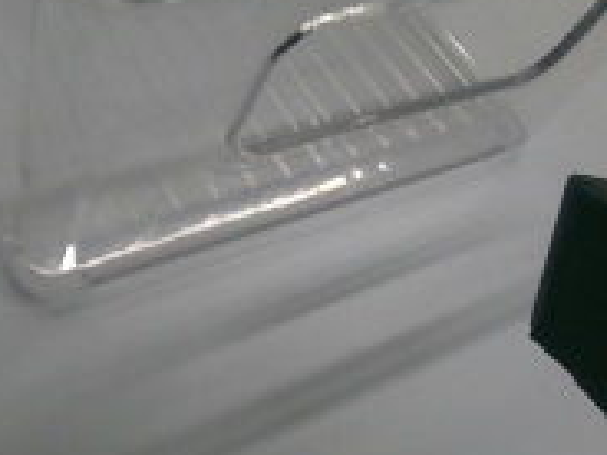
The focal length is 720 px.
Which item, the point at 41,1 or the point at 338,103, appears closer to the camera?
the point at 41,1

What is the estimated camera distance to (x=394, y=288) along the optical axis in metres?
0.172

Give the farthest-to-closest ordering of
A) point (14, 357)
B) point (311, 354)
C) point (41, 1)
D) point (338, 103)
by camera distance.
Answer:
point (338, 103)
point (311, 354)
point (14, 357)
point (41, 1)

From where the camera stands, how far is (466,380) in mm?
166

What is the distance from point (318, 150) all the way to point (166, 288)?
0.060m

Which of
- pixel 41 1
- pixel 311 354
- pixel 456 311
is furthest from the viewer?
pixel 456 311

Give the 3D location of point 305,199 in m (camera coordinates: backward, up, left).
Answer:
(-0.176, 0.007, 0.000)

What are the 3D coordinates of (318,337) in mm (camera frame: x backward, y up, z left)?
(-156, -24, -3)

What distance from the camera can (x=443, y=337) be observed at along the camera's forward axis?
0.556 feet

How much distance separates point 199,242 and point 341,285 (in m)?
0.034

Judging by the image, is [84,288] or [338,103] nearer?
[84,288]

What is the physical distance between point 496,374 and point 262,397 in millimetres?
56

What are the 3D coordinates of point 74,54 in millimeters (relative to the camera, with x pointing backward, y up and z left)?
(-87, 22, 29)

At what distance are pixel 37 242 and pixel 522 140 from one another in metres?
0.141

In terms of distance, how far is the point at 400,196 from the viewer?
19.0cm

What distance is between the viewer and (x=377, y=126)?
20.0 cm

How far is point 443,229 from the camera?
189 mm

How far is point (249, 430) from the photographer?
0.455 feet

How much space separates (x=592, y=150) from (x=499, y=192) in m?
0.042

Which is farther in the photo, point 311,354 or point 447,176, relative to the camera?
point 447,176

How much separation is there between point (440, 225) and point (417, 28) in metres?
0.076

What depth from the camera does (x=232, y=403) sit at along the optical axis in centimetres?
14.0

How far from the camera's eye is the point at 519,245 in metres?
0.195
